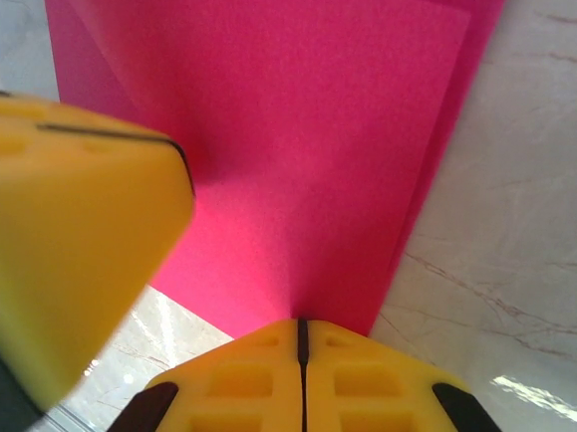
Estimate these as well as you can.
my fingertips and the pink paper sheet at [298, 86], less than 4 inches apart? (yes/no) Yes.
